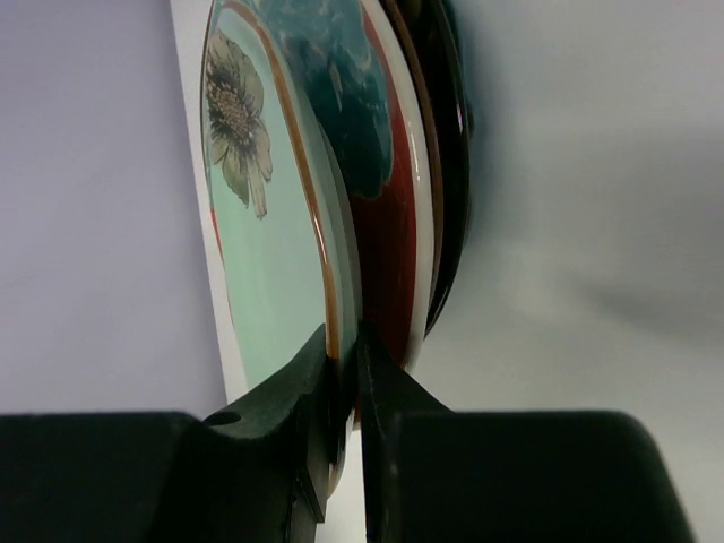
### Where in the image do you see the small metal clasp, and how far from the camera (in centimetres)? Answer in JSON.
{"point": null, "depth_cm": null}

### how far pixel (x=500, y=397) from pixel (x=300, y=498)
In centimetres, please. Round it. Answer in JSON.
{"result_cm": 14}

### Find the difference in distance from the camera, pixel (x=514, y=136) versus the red plate seen at (x=390, y=226). In centimetres, please. Round it. Answer in JSON.
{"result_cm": 3}

